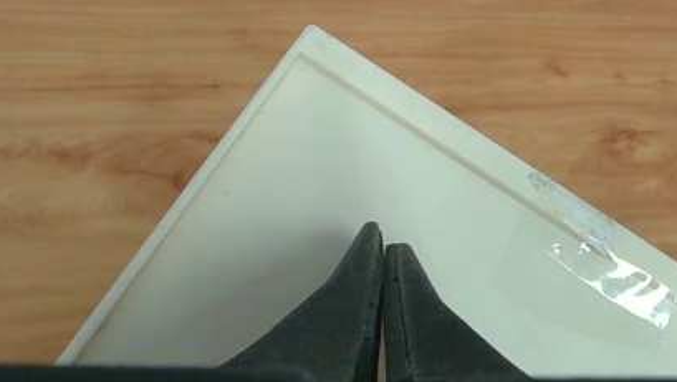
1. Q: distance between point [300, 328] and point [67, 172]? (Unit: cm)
about 31.8 centimeters
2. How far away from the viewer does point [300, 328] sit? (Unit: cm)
about 9.6 centimeters
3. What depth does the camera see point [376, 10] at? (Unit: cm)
about 48.6 centimeters
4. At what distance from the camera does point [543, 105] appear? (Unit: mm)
about 500 millimeters
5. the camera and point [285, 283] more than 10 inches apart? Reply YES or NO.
NO
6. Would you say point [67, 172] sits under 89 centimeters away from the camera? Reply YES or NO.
YES
